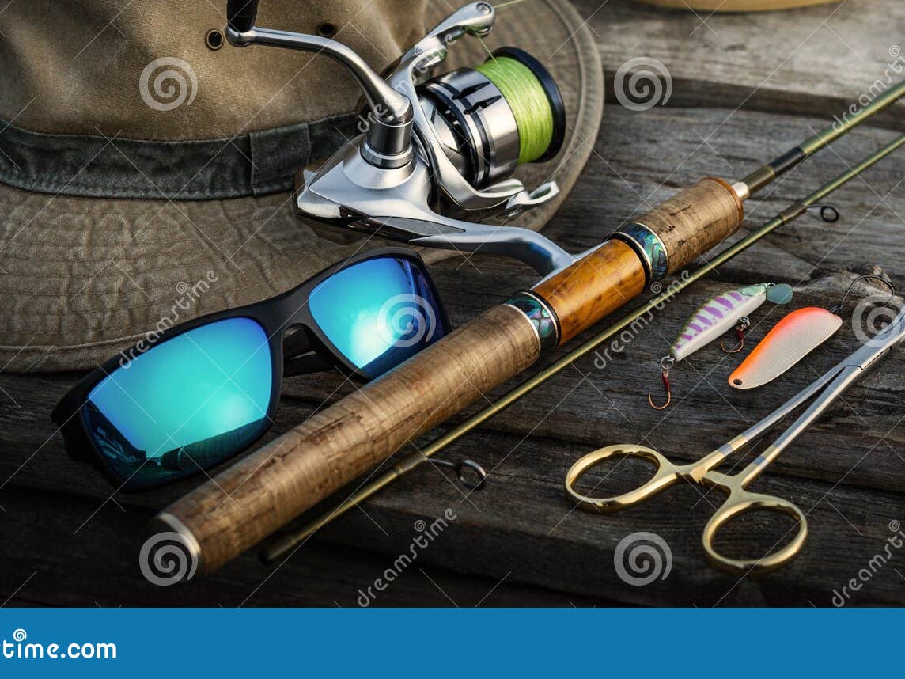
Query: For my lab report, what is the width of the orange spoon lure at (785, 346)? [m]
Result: About 0.014m.
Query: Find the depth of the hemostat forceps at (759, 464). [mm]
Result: I'd estimate 517mm.
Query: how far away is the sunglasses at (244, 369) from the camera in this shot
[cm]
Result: Its depth is about 51.7cm.
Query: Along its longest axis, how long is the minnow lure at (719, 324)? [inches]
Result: About 2.2in, I think.
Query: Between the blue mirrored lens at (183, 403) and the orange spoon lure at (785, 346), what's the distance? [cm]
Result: About 19.5cm apart.
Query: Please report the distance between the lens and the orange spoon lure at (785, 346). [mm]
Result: Close to 557mm.
